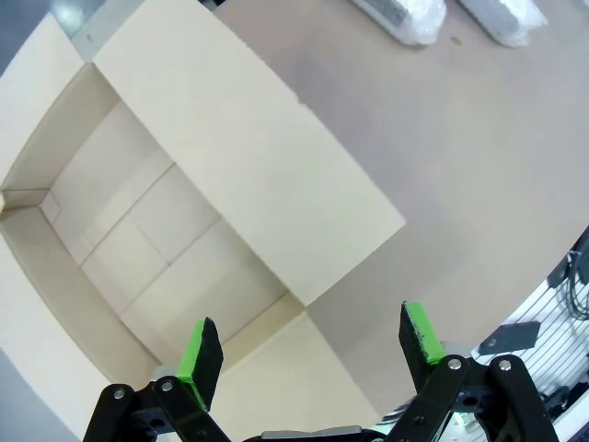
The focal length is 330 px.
pixel column 441, row 249 camera depth = 15.8 inches
depth order pixel column 468, row 177 vs pixel column 314, row 156 - farther = pixel column 468, row 177
closer one (pixel column 68, row 133, pixel column 116, row 244) = pixel column 68, row 133
distance pixel column 116, row 244 to pixel column 68, row 133 = 6.6 inches
